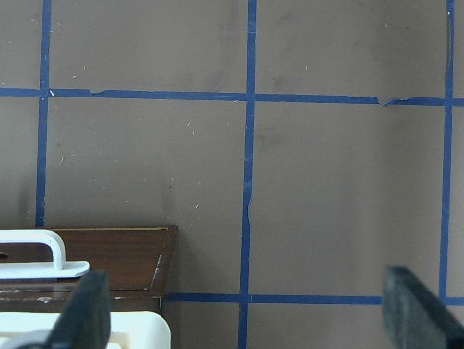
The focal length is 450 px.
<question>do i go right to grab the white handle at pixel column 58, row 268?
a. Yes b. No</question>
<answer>b</answer>
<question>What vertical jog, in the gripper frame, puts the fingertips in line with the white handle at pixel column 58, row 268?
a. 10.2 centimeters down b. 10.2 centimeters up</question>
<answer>a</answer>
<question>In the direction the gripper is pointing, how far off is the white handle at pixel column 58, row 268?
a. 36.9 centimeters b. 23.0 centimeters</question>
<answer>b</answer>
